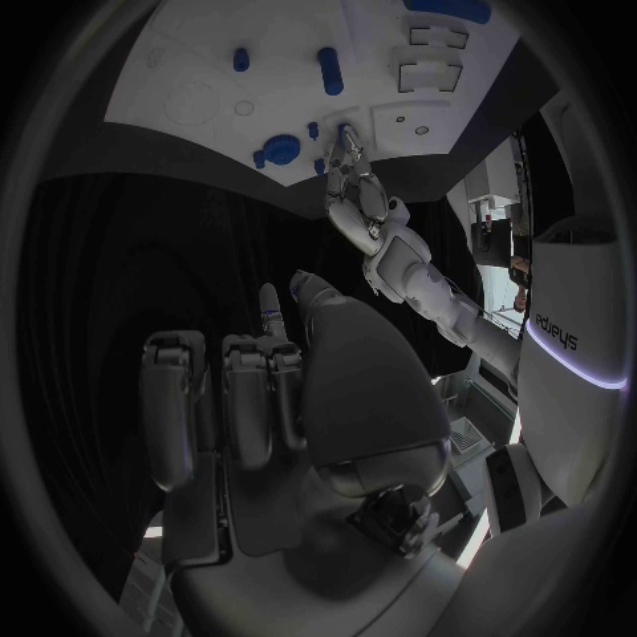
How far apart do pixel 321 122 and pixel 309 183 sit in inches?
9.28

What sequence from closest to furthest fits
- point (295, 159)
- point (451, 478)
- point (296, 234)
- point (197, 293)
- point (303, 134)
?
point (303, 134) < point (295, 159) < point (197, 293) < point (296, 234) < point (451, 478)

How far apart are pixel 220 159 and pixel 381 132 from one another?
26.8 cm

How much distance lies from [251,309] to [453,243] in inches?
65.26

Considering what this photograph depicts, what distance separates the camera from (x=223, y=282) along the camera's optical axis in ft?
2.350

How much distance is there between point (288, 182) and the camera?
396 mm

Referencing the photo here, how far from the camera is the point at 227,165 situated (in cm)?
25.5

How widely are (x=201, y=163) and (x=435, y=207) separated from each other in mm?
1627

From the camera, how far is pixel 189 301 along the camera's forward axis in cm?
58.9

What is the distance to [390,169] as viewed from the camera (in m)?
0.360

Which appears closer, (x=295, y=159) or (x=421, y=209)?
(x=295, y=159)

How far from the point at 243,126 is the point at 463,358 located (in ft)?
6.431

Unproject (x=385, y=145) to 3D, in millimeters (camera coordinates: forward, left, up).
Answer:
(252, -129, 252)

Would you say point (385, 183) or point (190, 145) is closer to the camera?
point (190, 145)

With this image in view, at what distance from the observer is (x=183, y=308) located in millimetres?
573

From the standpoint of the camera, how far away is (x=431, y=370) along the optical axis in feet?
4.254

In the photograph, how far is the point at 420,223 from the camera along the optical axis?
3.862 feet

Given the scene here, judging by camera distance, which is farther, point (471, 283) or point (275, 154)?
point (471, 283)

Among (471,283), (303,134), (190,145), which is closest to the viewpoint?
(190,145)

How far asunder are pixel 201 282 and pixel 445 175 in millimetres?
882

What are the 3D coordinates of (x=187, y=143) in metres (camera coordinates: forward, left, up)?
(0.165, 0.179, 0.196)

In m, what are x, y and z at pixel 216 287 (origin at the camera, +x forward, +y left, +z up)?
(0.691, 0.419, 0.105)

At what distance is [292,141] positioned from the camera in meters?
0.223
